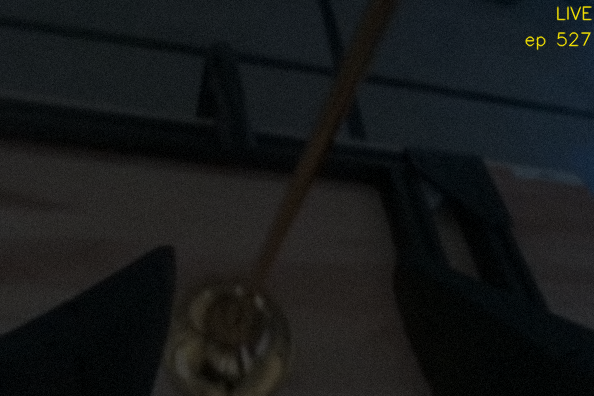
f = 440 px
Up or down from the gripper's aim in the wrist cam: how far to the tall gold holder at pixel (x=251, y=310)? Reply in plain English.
The up/down move of the end effector in its own frame that lines it up with the tall gold holder at pixel (x=251, y=310) is 3.2 inches down.
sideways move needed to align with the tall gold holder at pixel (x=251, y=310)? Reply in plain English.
The sideways correction needed to align the end effector with the tall gold holder at pixel (x=251, y=310) is 0.3 inches to the left.
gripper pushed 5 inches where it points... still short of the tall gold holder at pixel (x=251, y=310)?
No.
